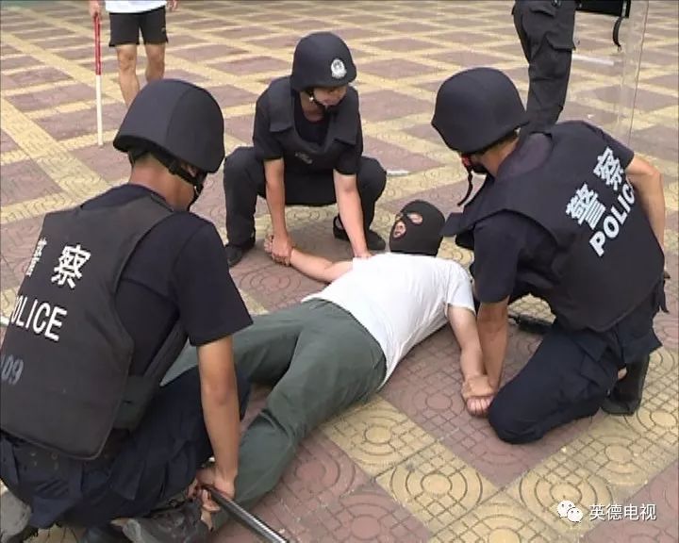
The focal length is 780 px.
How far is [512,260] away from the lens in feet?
7.11

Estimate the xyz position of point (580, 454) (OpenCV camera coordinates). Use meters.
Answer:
(0.73, 0.55, 2.35)

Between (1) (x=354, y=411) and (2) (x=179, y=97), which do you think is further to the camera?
(1) (x=354, y=411)

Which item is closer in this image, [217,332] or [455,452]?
[217,332]

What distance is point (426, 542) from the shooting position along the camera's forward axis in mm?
2021

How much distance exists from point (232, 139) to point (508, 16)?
706 cm

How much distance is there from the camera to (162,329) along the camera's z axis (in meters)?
1.67

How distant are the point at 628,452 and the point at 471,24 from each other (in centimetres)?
887

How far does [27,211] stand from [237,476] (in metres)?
2.57

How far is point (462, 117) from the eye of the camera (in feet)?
7.14

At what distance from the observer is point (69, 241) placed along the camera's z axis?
1.61m

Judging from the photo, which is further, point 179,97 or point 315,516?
point 315,516

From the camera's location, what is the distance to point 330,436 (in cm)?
241

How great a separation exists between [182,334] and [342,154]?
5.72 feet

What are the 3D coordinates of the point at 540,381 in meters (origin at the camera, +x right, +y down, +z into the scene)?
(0.61, 0.33, 2.37)

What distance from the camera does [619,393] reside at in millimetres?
2533

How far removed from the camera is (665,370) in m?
2.74

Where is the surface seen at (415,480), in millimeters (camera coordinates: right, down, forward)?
(219, 602, 2238)

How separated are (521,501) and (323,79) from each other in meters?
1.65

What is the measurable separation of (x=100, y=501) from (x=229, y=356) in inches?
16.9

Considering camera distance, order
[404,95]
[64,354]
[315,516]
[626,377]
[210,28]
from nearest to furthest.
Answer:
1. [64,354]
2. [315,516]
3. [626,377]
4. [404,95]
5. [210,28]

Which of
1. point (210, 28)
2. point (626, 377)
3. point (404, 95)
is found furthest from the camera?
point (210, 28)

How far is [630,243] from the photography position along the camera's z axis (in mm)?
2312
